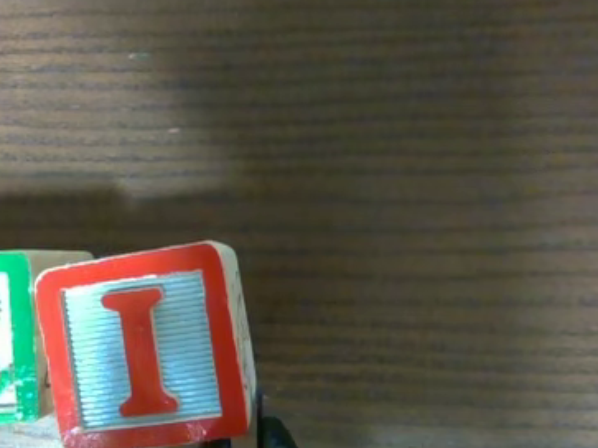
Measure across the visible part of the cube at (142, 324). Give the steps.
True size ≈ 3.0 cm
Edge pixels: (131, 253), (162, 445)
Size in pixels = √((162 − 131)² + (445 − 253)²) = 194 px
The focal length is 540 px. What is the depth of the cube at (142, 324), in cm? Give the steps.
Distance from the camera = focal length × true size ÷ size in pixels = 540 × 3.0 ÷ 194 = 8.4 cm
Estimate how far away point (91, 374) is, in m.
0.08
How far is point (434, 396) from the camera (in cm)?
10.8
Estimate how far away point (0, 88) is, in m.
0.11
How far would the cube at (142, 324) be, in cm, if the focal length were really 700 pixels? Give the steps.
Distance from the camera = focal length × true size ÷ size in pixels = 700 × 3.0 ÷ 194 = 10.8 cm
